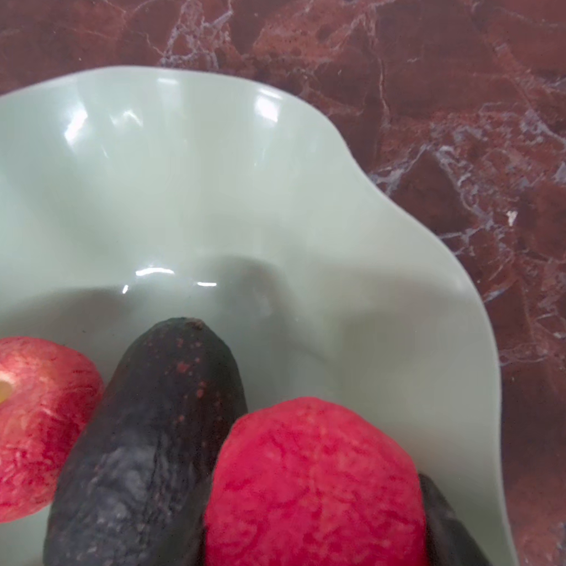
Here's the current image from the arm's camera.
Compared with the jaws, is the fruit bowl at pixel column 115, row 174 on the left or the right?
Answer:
left
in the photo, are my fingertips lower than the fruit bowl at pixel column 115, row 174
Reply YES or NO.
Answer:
YES
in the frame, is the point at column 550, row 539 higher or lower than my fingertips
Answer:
lower
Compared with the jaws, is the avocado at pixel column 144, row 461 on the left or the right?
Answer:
left
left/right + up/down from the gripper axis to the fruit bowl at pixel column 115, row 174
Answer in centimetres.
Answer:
6.9 cm left; 5.8 cm up
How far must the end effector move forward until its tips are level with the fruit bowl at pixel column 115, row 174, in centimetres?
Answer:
approx. 7.6 cm
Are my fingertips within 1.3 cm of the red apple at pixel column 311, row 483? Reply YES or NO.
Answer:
NO
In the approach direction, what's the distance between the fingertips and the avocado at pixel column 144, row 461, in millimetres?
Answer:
approx. 10 mm
